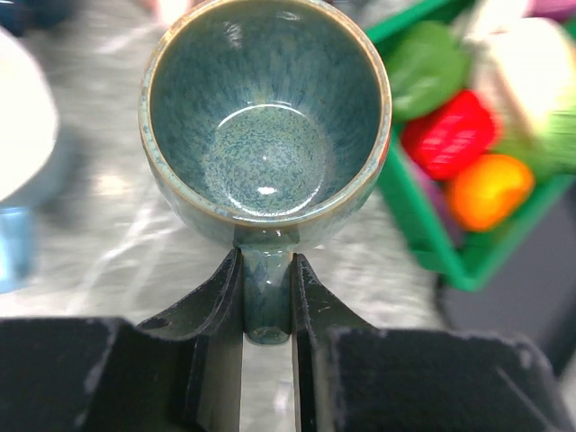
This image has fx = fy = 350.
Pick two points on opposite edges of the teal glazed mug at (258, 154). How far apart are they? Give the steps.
Physical size ≈ 8.7 cm
Opposite edges: (141, 88), (356, 210)
Apparent size = √((356 − 141)² + (210 − 88)²) = 247 px
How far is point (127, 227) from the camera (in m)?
0.26
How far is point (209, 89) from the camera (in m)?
0.15
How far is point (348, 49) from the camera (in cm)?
13.8
